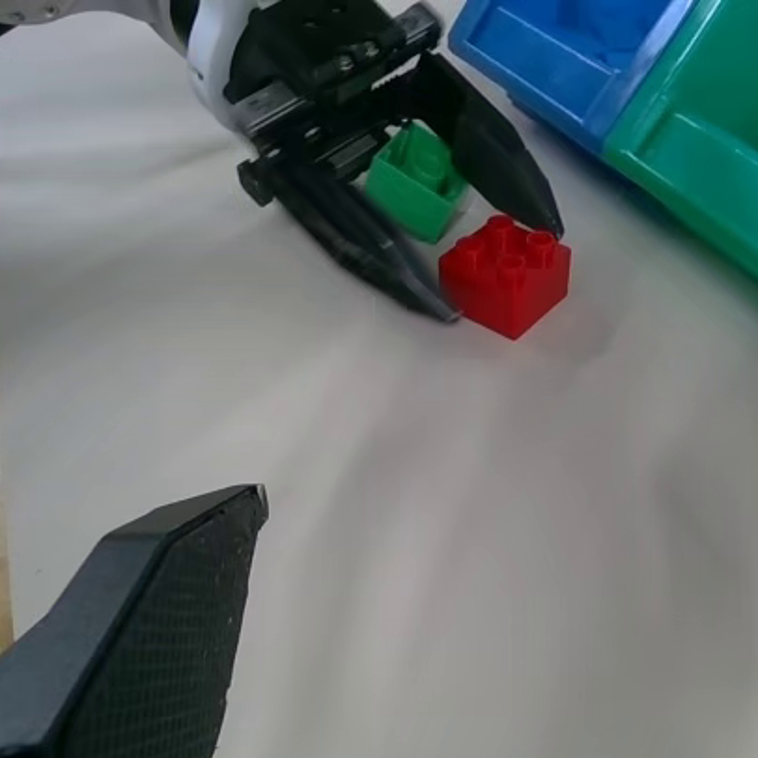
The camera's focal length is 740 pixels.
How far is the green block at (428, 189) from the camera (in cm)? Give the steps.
True size ~ 3.4 cm
Opposite edges: (383, 149), (457, 215)
Size in the image = sqrt((457 - 383)**2 + (215 - 149)**2) = 99 px
Distance from the camera = focal length * true size / size in the image = 740 * 3.4 / 99 = 25.4 cm
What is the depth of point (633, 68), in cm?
25.5
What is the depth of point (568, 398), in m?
0.233
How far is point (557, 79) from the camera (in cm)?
27.8
